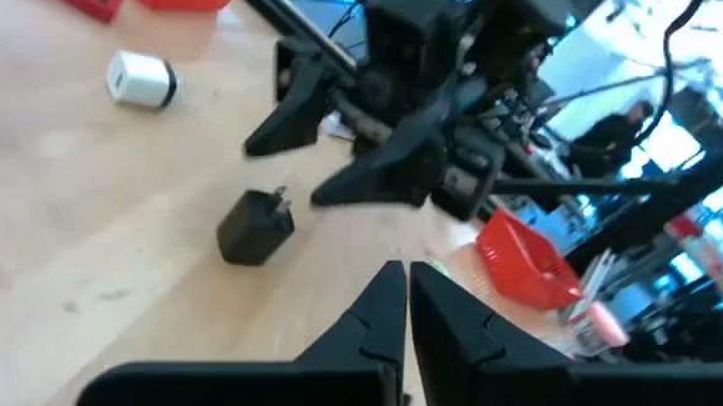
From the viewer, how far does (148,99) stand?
286mm

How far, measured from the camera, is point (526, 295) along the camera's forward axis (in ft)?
1.700

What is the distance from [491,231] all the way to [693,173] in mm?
291

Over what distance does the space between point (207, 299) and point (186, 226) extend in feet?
0.167

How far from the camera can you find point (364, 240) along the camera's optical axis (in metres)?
0.374

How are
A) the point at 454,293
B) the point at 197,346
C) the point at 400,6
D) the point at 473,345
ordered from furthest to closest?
1. the point at 400,6
2. the point at 197,346
3. the point at 454,293
4. the point at 473,345

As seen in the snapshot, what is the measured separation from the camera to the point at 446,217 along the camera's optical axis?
0.549 metres

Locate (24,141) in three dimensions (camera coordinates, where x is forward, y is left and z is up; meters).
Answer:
(0.214, 0.178, 0.033)

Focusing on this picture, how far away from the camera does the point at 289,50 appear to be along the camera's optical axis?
29.1 centimetres

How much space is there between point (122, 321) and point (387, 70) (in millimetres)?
207

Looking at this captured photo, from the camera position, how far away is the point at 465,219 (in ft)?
0.853

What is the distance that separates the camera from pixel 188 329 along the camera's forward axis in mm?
207

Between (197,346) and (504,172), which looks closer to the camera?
(197,346)

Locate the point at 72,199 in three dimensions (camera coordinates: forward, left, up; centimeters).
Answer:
(21.1, 15.0, 0.2)

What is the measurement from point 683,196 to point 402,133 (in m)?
0.531

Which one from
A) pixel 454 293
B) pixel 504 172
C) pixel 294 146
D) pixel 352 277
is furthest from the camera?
pixel 504 172

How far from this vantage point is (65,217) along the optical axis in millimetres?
202

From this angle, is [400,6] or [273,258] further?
[273,258]

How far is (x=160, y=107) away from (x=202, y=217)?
0.331 feet

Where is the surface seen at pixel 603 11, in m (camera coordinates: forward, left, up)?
(3.869, -2.360, 1.862)

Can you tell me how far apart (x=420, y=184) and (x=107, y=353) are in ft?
0.598

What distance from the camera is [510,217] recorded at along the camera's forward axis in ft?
1.829

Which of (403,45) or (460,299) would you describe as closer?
(460,299)
